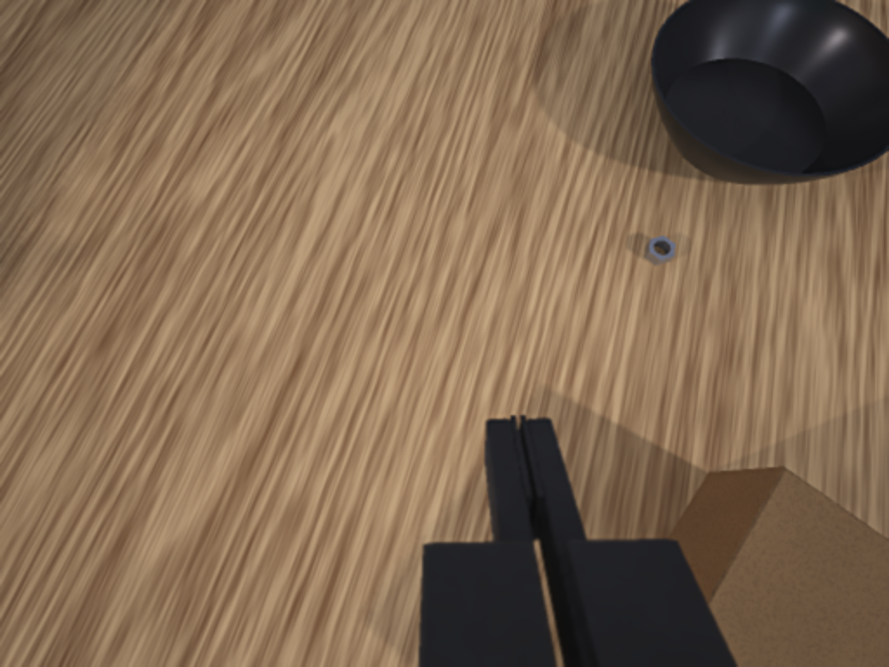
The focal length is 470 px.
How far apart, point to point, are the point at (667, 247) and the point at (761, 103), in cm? 11.1 cm.
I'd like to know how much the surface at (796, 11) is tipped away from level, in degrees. 64 degrees.
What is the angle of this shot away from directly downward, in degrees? 19 degrees.
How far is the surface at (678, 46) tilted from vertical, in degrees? 32 degrees.
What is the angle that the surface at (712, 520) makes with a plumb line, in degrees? 0 degrees.
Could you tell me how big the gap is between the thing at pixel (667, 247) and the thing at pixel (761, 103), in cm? 4.0 cm.
